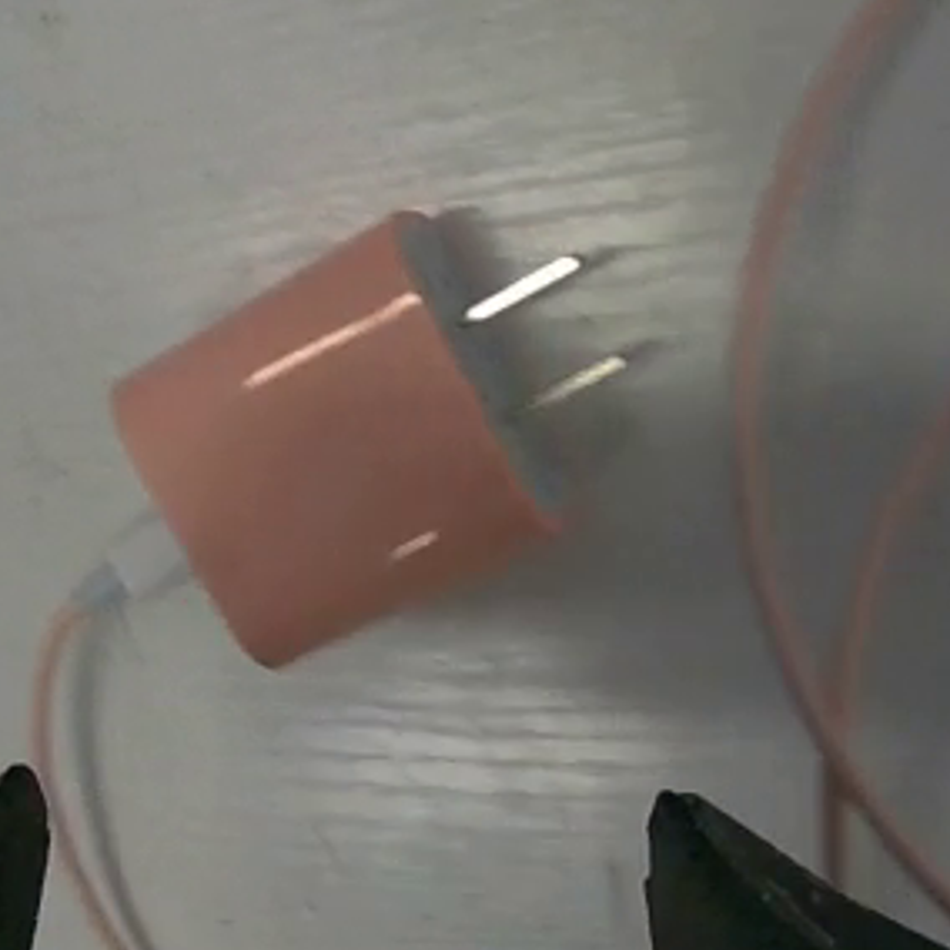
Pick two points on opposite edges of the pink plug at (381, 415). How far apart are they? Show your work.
Physical size ≈ 3.9 cm
Edges: (309, 270), (463, 578)
Apparent size = √((463 − 309)² + (578 − 270)²) = 344 px
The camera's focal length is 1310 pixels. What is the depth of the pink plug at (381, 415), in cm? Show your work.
Depth = focal length × physical size / apparent size = 1310 × 3.9 / 344 = 14.9 cm
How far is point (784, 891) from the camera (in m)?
0.11
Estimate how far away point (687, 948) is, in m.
0.13
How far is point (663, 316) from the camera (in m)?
0.16
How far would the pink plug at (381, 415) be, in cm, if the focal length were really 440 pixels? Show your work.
Depth = focal length × physical size / apparent size = 440 × 3.9 / 344 = 5.0 cm
